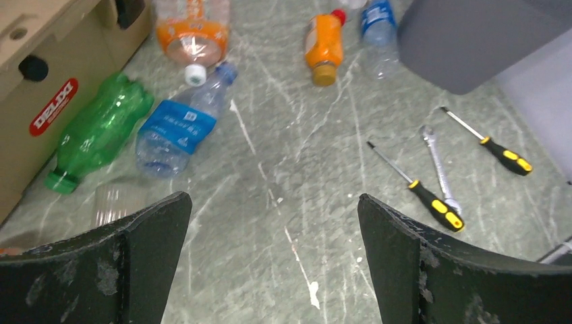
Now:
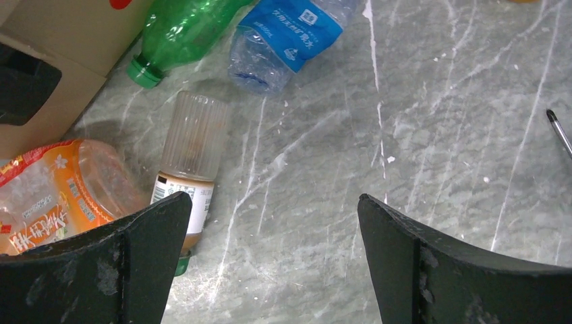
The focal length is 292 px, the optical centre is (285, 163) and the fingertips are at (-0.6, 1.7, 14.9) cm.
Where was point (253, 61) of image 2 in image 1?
[156, 152]
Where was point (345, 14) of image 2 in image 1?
[216, 110]
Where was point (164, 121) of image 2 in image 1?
[84, 219]
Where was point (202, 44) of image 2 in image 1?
[111, 149]
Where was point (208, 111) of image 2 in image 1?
[125, 195]
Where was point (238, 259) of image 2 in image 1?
[176, 322]
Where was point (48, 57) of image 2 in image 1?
out of view
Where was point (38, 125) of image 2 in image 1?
out of view
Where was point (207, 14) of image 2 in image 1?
[112, 128]
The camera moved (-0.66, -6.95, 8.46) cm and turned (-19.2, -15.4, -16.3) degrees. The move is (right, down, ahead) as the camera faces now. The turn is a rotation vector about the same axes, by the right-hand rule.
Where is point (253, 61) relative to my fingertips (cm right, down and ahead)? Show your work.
Match in image 1: (156, 152)
Lens distortion: small
Corrected for the turn = (156, 152) rotated by (19.2, 15.4, 16.3) degrees = (257, 28)
Disparity in y = 28 − 61 = -33 px
Pixels from centre = 28 − 163 = -135 px
Depth = (focal length × move down − pixels from centre × move ahead) / disparity = (292 × (-6.95) − (-135) × 8.46) / (-33) = (-2029.4 − (-1142.1)) / (-33) = -887.3 / (-33) = 26.9 cm
Right of the camera = (x − centre x) × depth / focal length = (253 − 285) × 26.9 / 292 = -2.9 cm
Down from the camera = (y − centre y) × depth / focal length = (61 − 163) × 26.9 / 292 = -9.4 cm
Offset = (right, down, depth) − fingertips = (-2.9, -9.4, 26.9) − (-0.6, 1.7, 14.9) = (-2.3, -11.1, 12.0) cm
Between the fingers? no
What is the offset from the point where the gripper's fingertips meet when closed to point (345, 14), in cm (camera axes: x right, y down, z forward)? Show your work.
Match in image 1: (216, 110)
Lens distortion: small
Corrected for the turn = (216, 110) rotated by (19.2, 15.4, 16.3) degrees = (326, -7)
Disparity in y = -7 − 14 = -21 px
Pixels from centre = -7 − 163 = -170 px
Depth = (focal length × move down − pixels from centre × move ahead) / disparity = (292 × (-6.95) − (-170) × 8.46) / (-21) = (-2029.4 − (-1438.2)) / (-21) = -591.2 / (-21) = 28.2 cm
Right of the camera ≈ 5.9 cm
Down from the camera ≈ -14.6 cm
Offset = (right, down, depth) − fingertips = (5.9, -14.6, 28.2) − (-0.6, 1.7, 14.9) = (6.5, -16.3, 13.3) cm
Between the fingers? no
